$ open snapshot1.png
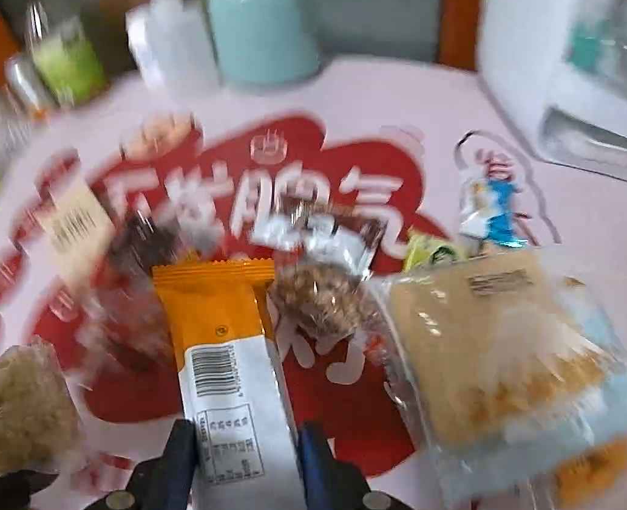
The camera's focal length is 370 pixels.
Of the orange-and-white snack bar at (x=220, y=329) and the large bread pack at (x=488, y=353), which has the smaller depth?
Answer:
orange-and-white snack bar
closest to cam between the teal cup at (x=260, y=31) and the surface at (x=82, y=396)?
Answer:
surface at (x=82, y=396)
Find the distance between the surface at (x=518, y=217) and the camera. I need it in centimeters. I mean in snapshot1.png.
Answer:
27.3
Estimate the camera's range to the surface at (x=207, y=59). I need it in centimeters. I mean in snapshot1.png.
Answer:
35.5
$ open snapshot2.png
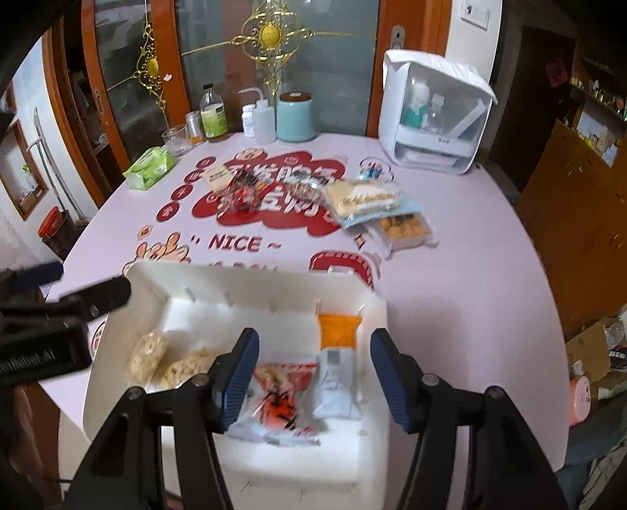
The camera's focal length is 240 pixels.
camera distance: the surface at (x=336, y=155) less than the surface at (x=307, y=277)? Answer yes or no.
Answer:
No.
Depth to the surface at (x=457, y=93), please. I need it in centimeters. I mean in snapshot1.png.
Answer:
37.4
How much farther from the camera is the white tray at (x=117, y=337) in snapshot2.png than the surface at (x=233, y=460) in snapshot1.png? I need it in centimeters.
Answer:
11.3
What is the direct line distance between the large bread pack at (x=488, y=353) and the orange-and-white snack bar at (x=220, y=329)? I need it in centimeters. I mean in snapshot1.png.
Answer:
12.3
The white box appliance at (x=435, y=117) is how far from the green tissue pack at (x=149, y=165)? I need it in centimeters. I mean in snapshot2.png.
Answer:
73.2
